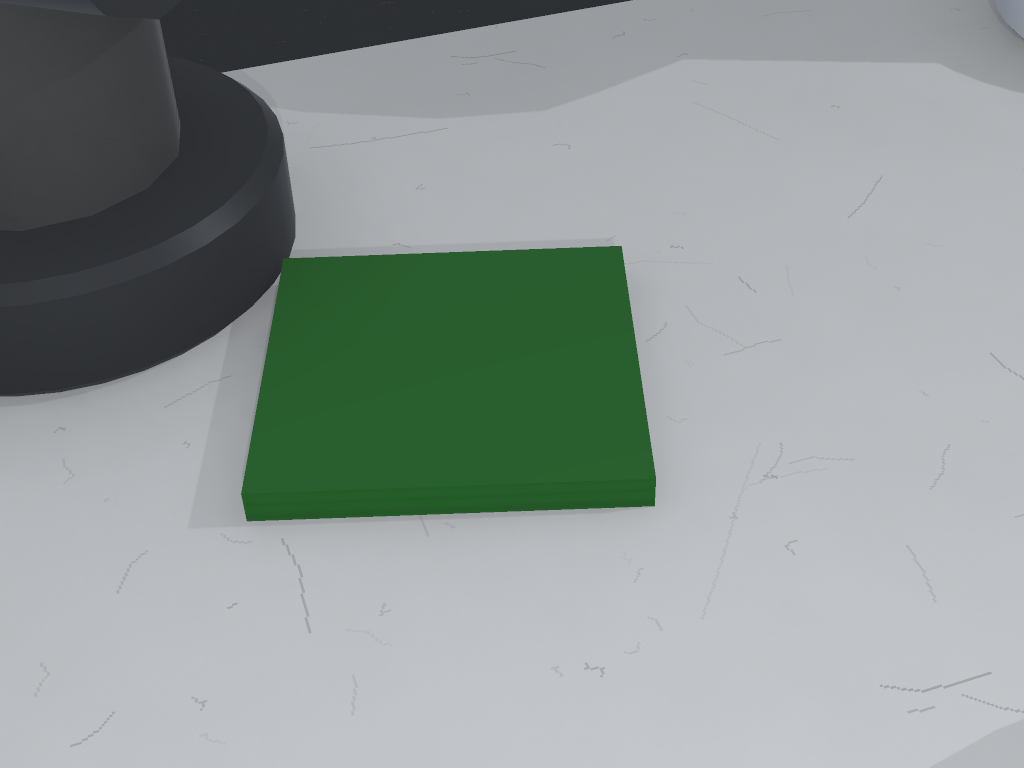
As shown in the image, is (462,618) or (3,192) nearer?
(462,618)

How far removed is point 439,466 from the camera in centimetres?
32.6

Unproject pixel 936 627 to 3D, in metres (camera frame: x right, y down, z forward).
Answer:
(0.089, 0.051, 0.296)

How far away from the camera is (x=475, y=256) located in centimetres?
39.1

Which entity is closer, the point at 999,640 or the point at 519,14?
the point at 999,640

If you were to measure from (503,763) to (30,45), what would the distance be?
199 millimetres

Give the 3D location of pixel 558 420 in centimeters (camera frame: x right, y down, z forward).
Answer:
(1.1, 0.9, 33.7)

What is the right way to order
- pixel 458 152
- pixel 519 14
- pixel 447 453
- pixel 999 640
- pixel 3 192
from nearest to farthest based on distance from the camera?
pixel 999 640 < pixel 447 453 < pixel 3 192 < pixel 458 152 < pixel 519 14

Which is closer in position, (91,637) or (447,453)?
(91,637)

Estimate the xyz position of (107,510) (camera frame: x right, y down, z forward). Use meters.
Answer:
(-0.095, 0.030, 0.330)

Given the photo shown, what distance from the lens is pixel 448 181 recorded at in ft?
1.442

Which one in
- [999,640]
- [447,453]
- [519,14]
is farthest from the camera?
[519,14]

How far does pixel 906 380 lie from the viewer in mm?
358

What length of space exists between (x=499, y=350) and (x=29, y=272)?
117 mm

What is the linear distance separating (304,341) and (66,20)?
9.6 centimetres

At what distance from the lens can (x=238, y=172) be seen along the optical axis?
379 millimetres

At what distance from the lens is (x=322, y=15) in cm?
207.5

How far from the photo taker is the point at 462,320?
369 mm

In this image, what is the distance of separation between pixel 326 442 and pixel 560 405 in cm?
5.7

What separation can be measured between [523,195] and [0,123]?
0.513ft

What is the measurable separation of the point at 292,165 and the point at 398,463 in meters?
0.157

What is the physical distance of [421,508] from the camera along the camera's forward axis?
325mm

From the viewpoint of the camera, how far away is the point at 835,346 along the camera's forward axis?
14.57 inches
